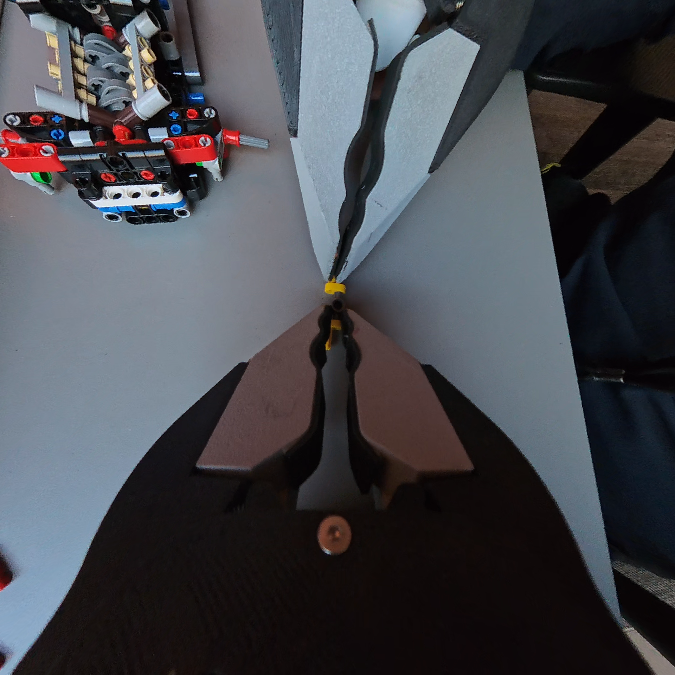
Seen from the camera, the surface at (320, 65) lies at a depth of 3.9 inches.
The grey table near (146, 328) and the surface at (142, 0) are 5.6 inches apart.
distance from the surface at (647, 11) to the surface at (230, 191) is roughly 11.4 inches
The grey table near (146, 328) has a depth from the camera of 5.6 inches.
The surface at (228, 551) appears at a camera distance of 1.9 inches.
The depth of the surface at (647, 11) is 7.1 inches.
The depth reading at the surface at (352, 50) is 3.8 inches.
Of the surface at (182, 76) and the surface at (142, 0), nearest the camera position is the surface at (142, 0).
